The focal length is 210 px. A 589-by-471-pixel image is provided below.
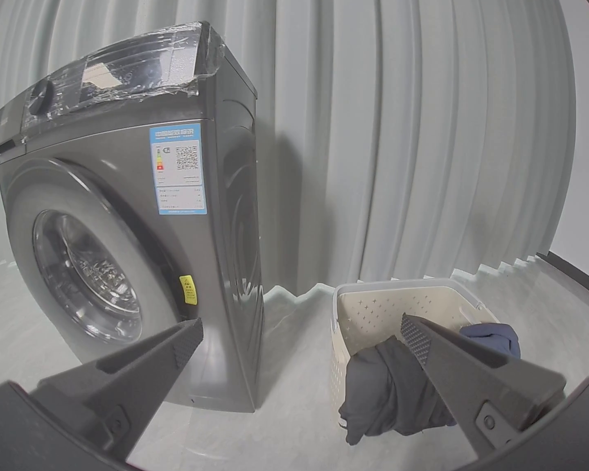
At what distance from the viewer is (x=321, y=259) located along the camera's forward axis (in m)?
0.97

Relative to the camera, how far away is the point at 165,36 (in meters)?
0.16

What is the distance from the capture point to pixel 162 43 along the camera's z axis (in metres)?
0.16

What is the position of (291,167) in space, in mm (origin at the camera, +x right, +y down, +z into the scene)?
(-11, -246, 747)

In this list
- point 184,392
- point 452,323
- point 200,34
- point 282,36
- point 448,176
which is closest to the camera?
point 200,34

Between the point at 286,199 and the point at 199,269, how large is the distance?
1.871ft

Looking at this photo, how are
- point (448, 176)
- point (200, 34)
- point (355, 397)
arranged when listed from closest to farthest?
point (200, 34) → point (355, 397) → point (448, 176)

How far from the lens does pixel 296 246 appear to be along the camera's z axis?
85.7 centimetres

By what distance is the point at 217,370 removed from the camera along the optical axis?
0.39 metres

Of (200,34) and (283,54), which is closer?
(200,34)

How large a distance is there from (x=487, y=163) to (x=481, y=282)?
2.226 ft

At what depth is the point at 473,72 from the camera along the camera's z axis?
59.3 centimetres

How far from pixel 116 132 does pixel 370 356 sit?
1.618 ft

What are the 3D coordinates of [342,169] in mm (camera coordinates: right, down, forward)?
(187, -254, 788)

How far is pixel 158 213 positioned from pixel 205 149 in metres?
0.11

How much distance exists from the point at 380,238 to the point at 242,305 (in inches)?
27.70

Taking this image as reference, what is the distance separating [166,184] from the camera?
0.23 meters

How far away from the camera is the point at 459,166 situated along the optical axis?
31.34 inches

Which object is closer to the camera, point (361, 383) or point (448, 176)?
point (361, 383)

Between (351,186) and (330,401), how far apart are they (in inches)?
29.01

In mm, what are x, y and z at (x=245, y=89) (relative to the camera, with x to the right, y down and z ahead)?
(-104, -305, 380)

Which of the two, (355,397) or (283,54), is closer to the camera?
(355,397)

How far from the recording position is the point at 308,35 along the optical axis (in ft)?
1.73
